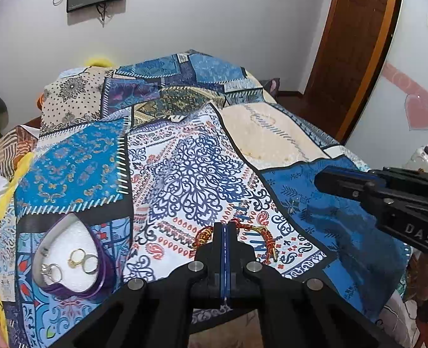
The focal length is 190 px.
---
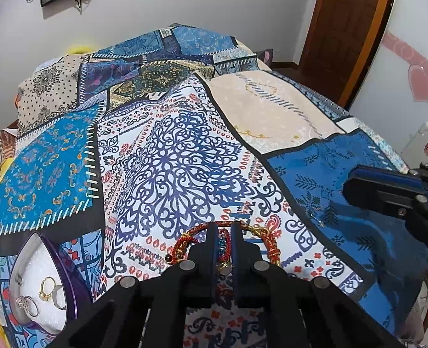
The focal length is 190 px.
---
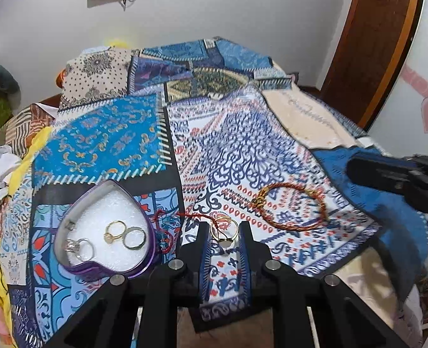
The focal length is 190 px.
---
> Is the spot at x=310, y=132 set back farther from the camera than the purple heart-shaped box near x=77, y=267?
yes
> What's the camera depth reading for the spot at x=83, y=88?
42.1cm
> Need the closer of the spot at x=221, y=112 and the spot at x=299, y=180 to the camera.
the spot at x=299, y=180
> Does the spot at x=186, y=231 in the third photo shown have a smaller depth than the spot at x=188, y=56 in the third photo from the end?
yes
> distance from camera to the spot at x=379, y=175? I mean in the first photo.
12.3cm
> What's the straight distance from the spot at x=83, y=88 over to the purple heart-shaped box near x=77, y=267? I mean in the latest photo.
51.6cm
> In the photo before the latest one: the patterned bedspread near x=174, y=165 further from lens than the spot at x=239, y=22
no
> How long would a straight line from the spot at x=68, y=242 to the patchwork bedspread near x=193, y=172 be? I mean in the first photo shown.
17.1cm
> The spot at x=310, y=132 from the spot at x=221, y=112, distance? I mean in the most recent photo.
13.9cm
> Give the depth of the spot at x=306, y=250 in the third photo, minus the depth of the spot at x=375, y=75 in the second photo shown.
-57.2cm
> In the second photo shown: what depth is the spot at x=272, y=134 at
20.0cm
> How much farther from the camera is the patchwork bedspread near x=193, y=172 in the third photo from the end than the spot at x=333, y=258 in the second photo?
11.5cm
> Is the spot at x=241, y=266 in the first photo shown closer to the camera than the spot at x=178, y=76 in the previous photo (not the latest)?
yes
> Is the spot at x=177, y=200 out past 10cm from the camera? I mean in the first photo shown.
yes
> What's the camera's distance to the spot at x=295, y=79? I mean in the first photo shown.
191.2cm
